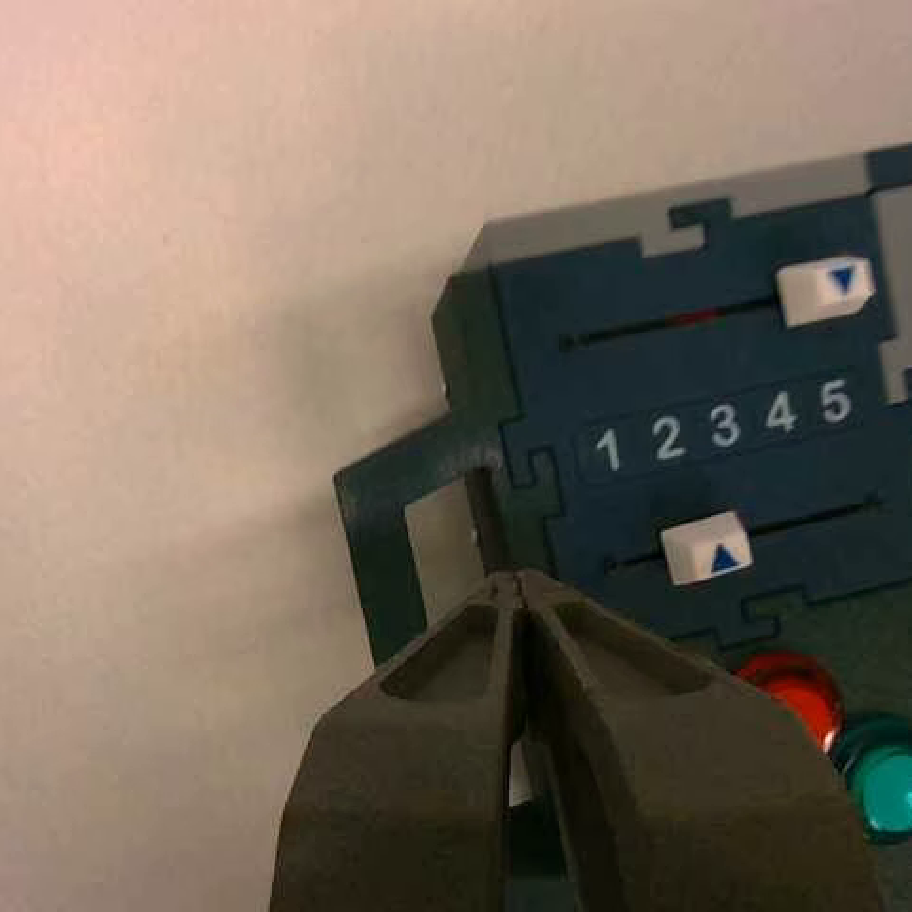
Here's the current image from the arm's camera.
grip width for the bottom slider: 0.6 inches
longest extent of the bottom slider: 0.8 inches
depth reading for the bottom slider: 7.7 inches
